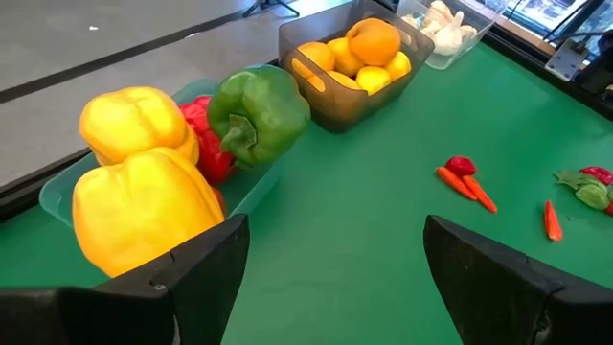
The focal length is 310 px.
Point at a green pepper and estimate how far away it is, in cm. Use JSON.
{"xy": [259, 114], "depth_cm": 22.8}
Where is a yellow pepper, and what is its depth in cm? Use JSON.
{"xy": [146, 205], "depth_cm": 16.5}
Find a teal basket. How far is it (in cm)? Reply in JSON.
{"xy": [58, 197], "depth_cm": 22.6}
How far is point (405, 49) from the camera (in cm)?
45.2
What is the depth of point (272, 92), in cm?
23.1
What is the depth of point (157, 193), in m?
0.167
